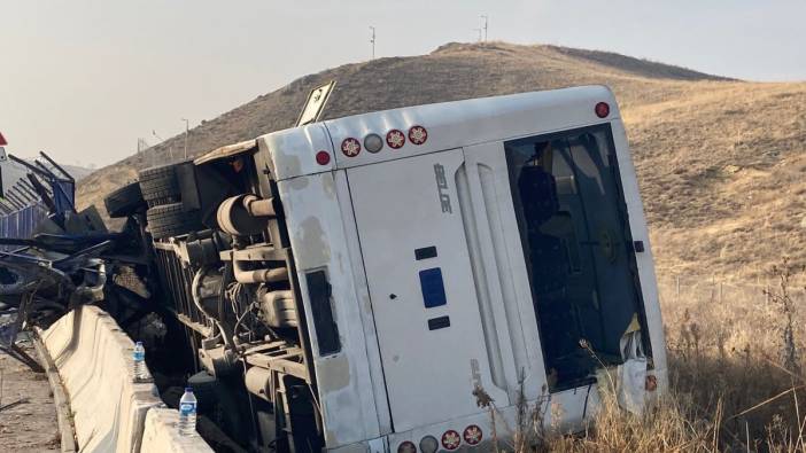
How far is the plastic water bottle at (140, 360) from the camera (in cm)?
1336.3
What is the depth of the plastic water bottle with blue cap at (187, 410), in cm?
920.3
